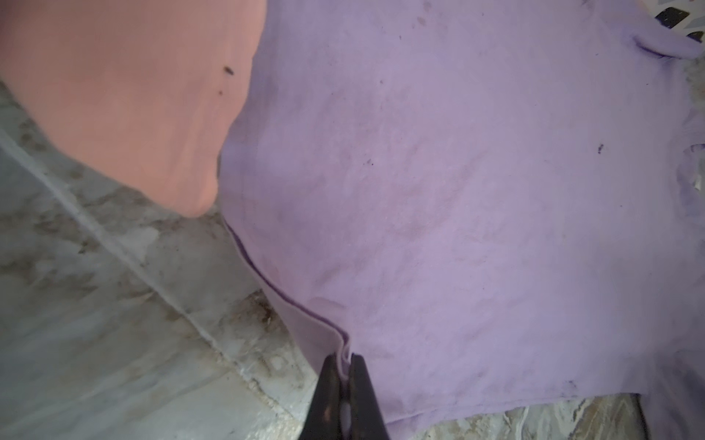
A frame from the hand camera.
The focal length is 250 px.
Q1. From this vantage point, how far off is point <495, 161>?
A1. ~229 millimetres.

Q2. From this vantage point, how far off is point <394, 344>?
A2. ~168 millimetres.

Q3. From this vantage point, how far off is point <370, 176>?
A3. ~180 millimetres.

